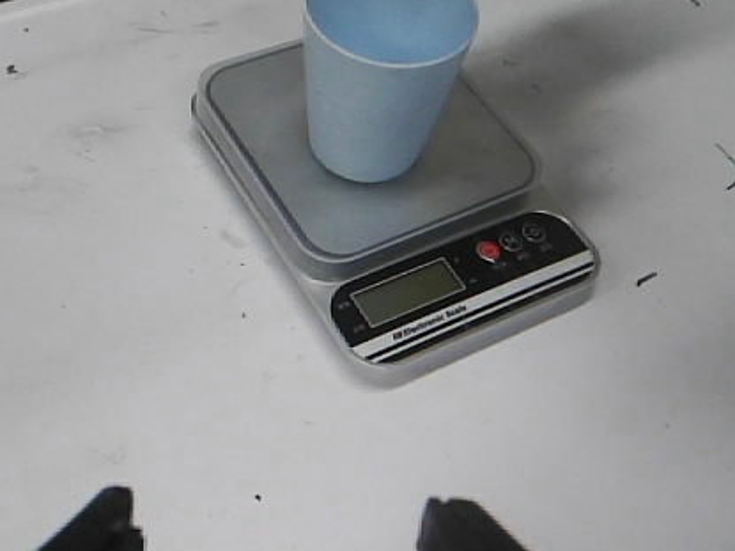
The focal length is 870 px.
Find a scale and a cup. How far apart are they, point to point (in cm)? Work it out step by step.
Scale: pixel (429, 264), depth: about 42.6 cm
Cup: pixel (390, 31), depth: about 40.7 cm
Offset in the image plane: about 10.9 cm
Depth offset = 42.6 - 40.7 = 1.9 cm
Distance = sqrt(offset in the image plane^2 + depth offset^2) = sqrt(10.9^2 + 1.9^2) = 11.1 cm
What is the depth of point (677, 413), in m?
0.417
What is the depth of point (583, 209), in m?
0.484
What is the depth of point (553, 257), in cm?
43.7
